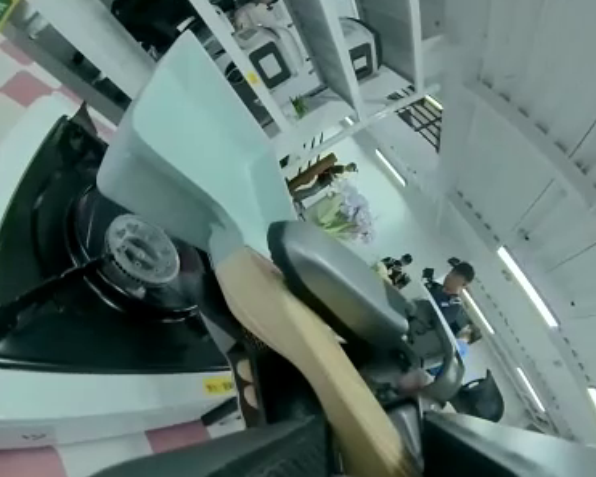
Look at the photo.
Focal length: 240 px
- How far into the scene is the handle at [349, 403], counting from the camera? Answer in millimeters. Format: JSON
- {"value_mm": 83}
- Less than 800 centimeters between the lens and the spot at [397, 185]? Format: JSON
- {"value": true}
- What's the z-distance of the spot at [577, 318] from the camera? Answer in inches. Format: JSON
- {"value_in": 61}
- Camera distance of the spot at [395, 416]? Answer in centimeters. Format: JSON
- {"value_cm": 10}
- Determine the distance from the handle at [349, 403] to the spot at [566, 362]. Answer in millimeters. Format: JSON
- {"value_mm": 4413}
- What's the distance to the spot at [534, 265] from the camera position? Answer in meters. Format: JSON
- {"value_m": 2.20}
